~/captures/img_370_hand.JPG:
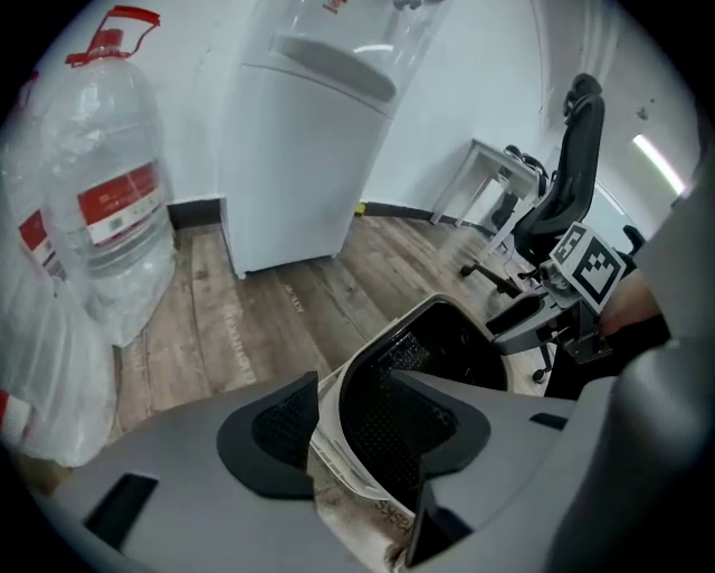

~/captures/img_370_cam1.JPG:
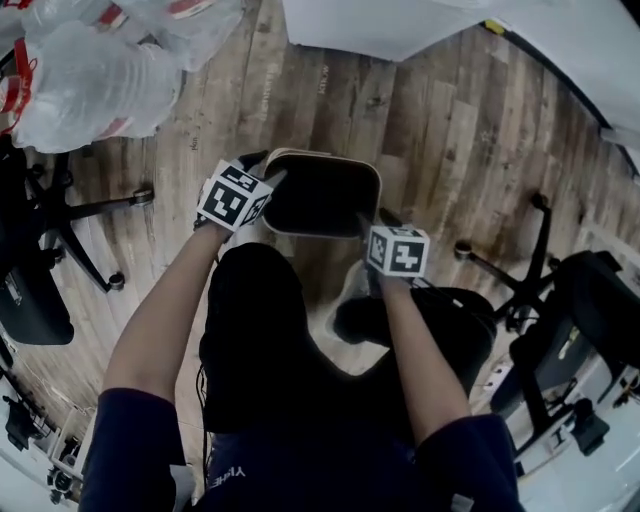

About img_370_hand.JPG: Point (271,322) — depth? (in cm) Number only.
31.6
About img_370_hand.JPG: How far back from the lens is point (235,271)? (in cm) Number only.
32.6
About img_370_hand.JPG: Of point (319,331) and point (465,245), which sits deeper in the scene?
point (465,245)
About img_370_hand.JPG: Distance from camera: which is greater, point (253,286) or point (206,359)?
point (253,286)
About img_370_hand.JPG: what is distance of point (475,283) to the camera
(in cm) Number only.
85.3
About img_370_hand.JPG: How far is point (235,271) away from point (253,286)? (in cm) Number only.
5.2
